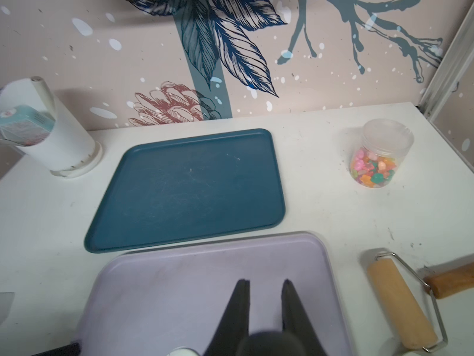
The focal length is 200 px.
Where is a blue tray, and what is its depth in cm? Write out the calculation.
Location: (193, 188)
Edge pixels: (101, 202), (279, 175)
Size in pixels = √((279 − 101)² + (202 − 175)²) = 180 px
Real size ≈ 38.3 cm
Depth = focal length × real size / size in pixels = 200 × 38.3 / 180 = 42.6 cm
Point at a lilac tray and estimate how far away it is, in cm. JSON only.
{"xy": [161, 293], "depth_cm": 31.4}
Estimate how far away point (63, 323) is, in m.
0.301
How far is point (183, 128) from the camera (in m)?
0.579
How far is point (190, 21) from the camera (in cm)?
44.4
